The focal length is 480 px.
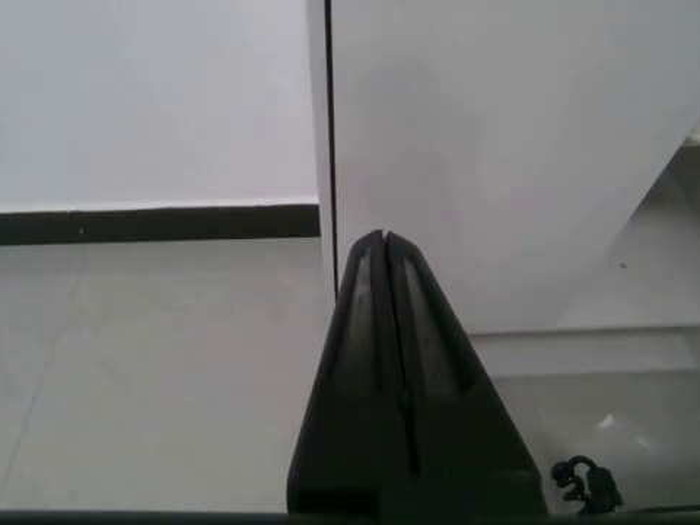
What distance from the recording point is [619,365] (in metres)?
0.731

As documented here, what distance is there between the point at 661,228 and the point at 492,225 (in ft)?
1.325

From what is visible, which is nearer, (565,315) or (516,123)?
(516,123)

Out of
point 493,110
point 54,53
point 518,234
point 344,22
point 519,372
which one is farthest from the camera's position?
point 519,372

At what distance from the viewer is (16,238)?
797mm

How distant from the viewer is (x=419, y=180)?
1.254ft

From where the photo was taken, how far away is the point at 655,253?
66.0 centimetres

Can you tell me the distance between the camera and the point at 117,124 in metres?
0.658

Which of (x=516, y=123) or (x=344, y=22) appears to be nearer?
(x=344, y=22)

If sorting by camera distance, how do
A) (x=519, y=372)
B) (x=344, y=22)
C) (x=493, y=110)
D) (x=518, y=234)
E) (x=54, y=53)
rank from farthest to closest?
(x=519, y=372) → (x=54, y=53) → (x=518, y=234) → (x=493, y=110) → (x=344, y=22)

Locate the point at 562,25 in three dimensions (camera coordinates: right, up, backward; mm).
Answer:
(129, 144, -291)

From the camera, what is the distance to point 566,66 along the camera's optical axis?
12.28 inches

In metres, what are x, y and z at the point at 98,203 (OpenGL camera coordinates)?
(-0.408, 0.095, -0.763)

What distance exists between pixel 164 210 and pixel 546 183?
0.599 m

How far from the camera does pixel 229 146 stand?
695mm

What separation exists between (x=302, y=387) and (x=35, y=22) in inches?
22.45

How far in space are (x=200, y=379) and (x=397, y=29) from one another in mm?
576

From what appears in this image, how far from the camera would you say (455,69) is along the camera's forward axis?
30.9 centimetres

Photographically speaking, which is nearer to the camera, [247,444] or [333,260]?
[333,260]

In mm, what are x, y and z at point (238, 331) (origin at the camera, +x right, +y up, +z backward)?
(-176, -109, -743)

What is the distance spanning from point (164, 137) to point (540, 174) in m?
0.523

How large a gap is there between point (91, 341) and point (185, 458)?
0.806 feet

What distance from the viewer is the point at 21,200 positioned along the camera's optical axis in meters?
0.751
